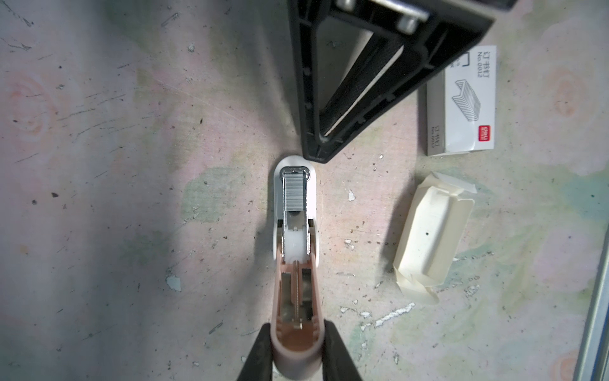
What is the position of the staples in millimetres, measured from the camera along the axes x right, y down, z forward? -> (-1, -8, 134)
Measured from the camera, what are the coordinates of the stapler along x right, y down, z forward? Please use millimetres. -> (-1, 21, 130)
